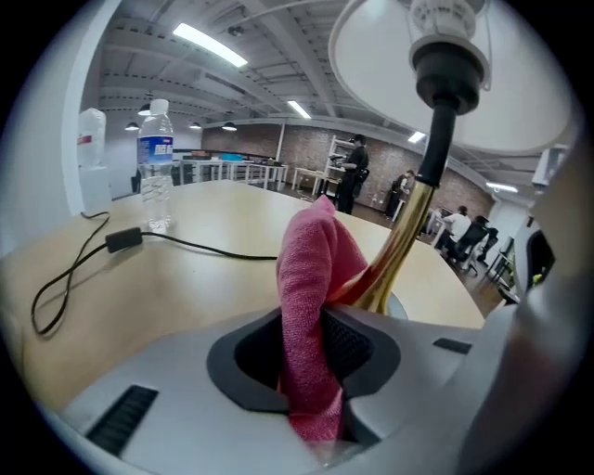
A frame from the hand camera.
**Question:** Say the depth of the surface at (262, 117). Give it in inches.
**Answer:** approx. 179.5 inches

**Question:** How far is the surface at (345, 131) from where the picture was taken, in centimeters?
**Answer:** approx. 401.0 centimeters

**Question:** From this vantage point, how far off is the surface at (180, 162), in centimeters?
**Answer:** approx. 223.6 centimeters

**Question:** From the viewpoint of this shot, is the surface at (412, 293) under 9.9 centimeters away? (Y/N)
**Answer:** N

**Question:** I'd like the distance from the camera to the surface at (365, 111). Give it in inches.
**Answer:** approx. 120.0 inches

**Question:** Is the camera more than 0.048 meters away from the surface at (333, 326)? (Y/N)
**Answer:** Y

